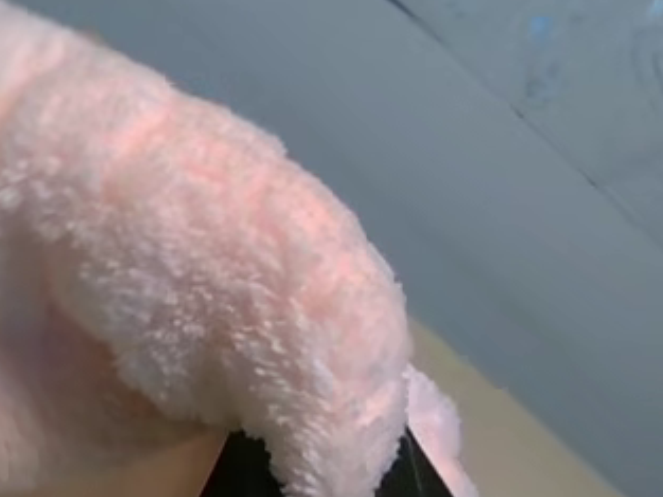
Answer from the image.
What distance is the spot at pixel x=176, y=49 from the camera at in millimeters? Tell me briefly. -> In this image, the depth of the spot at pixel x=176, y=49 is roughly 949 millimetres.
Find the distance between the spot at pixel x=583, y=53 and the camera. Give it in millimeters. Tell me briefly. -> Looking through the camera, the spot at pixel x=583, y=53 is about 929 millimetres away.
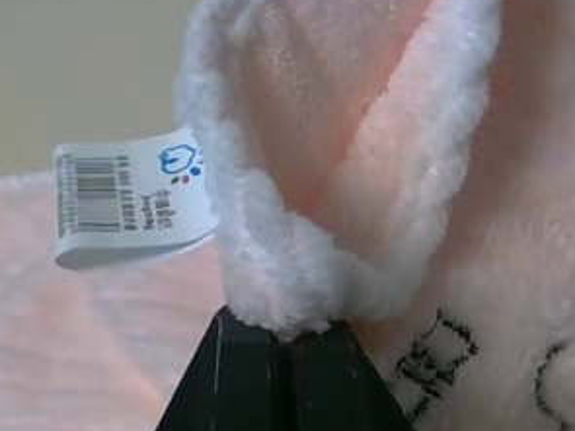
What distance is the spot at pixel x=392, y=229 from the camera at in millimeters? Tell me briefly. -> In this image, the depth of the spot at pixel x=392, y=229 is roughly 128 millimetres.
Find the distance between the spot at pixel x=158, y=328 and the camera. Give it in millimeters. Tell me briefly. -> Looking through the camera, the spot at pixel x=158, y=328 is about 250 millimetres away.
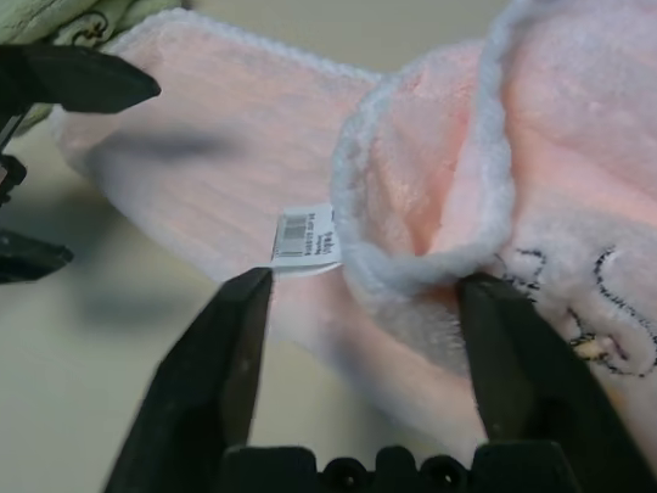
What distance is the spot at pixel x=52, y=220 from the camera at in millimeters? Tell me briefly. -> In this image, the depth of the spot at pixel x=52, y=220 is roughly 271 millimetres.
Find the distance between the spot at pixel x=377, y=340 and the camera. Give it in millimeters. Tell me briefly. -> Looking through the camera, the spot at pixel x=377, y=340 is about 168 millimetres away.
